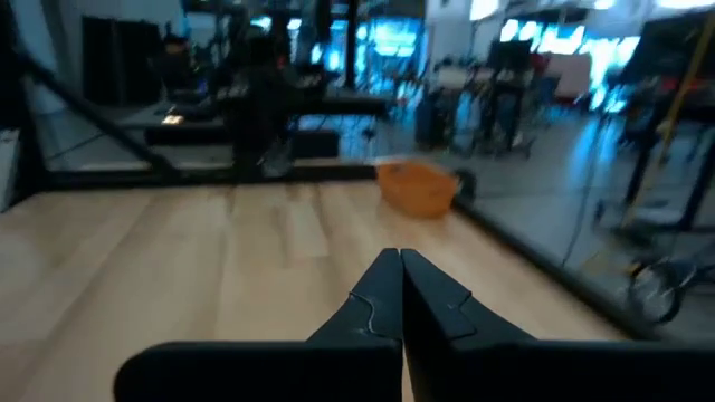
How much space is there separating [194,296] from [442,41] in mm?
5269

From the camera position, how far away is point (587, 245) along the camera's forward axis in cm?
248.2

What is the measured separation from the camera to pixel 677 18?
2213 mm

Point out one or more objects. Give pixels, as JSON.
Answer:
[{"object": "orange bin", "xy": [417, 185]}]

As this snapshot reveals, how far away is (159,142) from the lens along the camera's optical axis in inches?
37.28

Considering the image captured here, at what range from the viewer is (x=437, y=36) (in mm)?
4912

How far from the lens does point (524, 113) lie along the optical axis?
4902 millimetres

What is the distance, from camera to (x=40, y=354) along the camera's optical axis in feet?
0.978

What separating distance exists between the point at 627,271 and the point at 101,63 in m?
6.380

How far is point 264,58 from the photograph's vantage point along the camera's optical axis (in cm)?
55.8

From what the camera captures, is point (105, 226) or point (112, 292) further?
point (105, 226)

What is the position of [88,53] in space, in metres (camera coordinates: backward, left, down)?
(-4.933, 3.740, -2.065)

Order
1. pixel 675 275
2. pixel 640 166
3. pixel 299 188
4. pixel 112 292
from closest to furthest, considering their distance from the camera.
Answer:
pixel 112 292
pixel 299 188
pixel 675 275
pixel 640 166

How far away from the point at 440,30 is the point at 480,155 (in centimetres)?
178.2

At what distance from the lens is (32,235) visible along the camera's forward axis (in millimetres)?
487

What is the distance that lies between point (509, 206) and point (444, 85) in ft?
8.407

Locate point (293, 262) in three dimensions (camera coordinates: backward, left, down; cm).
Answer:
(-45.4, 8.5, 7.5)

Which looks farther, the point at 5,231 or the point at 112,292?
the point at 5,231
